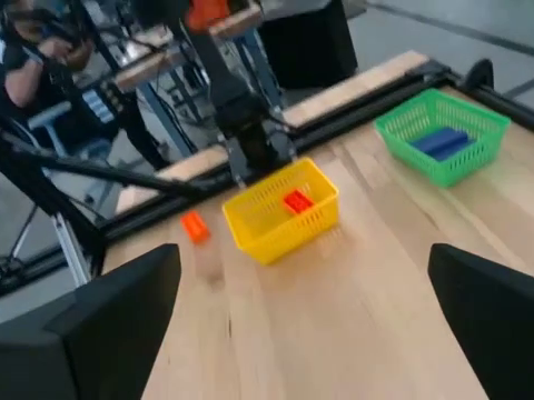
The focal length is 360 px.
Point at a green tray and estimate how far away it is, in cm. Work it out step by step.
Location: (443, 136)
Edges: (384, 115), (493, 159)
Size in pixels = √((493 − 384)² + (159 − 115)²) = 118 px
Actual size ≈ 16.5 cm
Depth = focal length × actual size ÷ size in pixels = 360 × 16.5 ÷ 118 = 50.3 cm
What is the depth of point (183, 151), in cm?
208.5
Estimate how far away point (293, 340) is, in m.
0.408
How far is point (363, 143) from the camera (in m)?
0.624
